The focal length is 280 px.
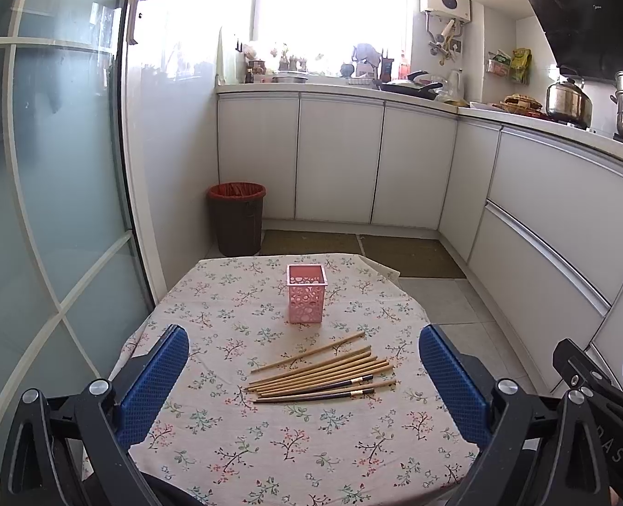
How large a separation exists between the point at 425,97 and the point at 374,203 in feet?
2.148

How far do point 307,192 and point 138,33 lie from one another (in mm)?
1128

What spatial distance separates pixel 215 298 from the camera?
632 millimetres

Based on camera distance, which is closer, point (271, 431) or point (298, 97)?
point (271, 431)

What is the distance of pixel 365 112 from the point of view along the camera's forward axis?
1218 mm

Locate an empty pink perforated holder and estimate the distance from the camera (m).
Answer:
(306, 294), 0.546 m

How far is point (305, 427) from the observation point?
1.224 ft

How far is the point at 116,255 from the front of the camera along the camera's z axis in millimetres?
460

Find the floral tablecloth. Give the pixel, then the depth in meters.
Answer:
[260,450], 0.330 meters

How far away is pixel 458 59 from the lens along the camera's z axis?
4.714 feet

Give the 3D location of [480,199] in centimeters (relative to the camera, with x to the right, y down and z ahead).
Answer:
(73.8, -22.9, 106.9)

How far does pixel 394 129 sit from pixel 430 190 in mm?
382

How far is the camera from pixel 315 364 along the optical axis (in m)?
0.485

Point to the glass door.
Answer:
[29, 206]

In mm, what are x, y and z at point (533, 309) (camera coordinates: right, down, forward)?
(729, 189, 709)

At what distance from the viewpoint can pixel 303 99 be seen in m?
1.190

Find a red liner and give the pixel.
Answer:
[237,191]

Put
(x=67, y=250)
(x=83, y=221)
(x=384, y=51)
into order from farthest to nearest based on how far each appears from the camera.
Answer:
(x=384, y=51) → (x=83, y=221) → (x=67, y=250)

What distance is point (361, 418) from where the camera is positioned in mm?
390

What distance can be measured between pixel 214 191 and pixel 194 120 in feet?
1.179

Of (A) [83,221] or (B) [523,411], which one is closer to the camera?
(B) [523,411]
